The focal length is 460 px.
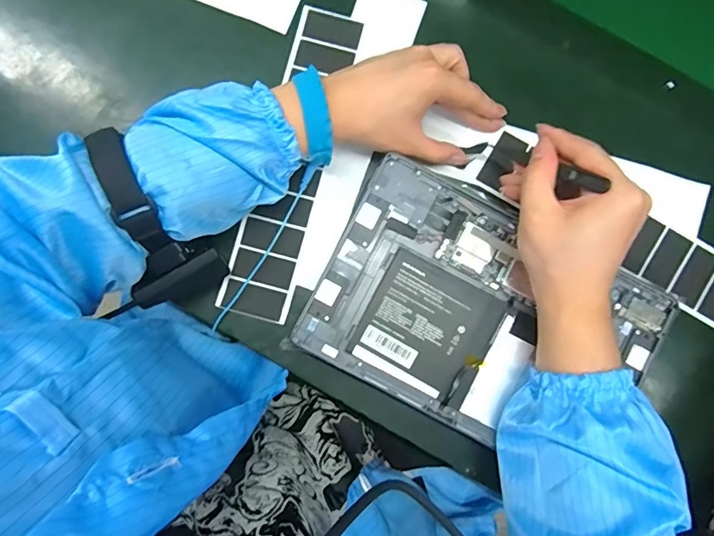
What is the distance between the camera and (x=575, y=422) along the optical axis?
0.281 m

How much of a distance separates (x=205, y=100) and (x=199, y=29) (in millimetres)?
132

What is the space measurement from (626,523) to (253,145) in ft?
1.057

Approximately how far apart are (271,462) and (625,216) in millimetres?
278

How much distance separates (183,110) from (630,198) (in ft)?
0.950

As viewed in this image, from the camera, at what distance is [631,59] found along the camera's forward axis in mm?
397

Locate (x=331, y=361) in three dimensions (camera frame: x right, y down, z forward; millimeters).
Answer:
(-19, 71, 348)

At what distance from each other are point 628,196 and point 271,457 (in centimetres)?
28.9

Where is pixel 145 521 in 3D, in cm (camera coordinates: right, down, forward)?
(-8.6, 10.3, 18.6)

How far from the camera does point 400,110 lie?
0.337 m

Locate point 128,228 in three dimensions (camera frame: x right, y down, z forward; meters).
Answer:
(-0.154, -0.026, 0.306)

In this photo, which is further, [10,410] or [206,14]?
[206,14]

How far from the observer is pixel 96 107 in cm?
38.6

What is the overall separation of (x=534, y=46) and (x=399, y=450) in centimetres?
42.5

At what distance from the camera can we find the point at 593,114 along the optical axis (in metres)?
0.400

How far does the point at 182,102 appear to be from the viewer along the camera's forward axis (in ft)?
1.014

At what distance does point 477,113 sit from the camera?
36.1cm

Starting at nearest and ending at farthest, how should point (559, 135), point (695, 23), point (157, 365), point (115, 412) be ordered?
point (115, 412) < point (157, 365) < point (559, 135) < point (695, 23)

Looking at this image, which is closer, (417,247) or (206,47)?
(417,247)

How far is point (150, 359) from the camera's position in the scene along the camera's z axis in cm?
26.0

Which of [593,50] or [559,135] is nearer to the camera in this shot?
[559,135]

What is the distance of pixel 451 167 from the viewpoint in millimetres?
383

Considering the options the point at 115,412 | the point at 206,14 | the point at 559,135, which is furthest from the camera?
the point at 206,14
